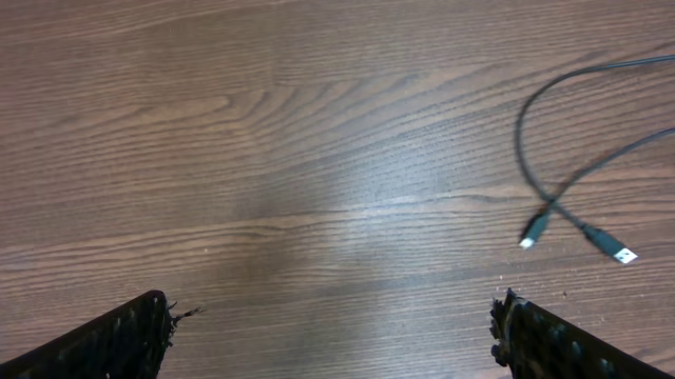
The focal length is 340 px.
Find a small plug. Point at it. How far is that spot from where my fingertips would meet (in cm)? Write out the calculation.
Where the fingertips would meet: at (335, 311), depth ≈ 9.5 cm
Small plug: at (601, 238), depth ≈ 31.6 cm
Ahead = object depth - fingertip depth = 31.6 - 9.5 = 22.1 cm
Right of the fingertips ≈ 24.6 cm
Down from the fingertips ≈ 1.2 cm
Distance = sqrt(ahead^2 + right^2 + down^2) = sqrt(22.1^2 + 24.6^2 + 1.2^2) = 33.1 cm
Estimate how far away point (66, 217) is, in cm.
32.1
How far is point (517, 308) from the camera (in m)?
0.088
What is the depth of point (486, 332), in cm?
30.9
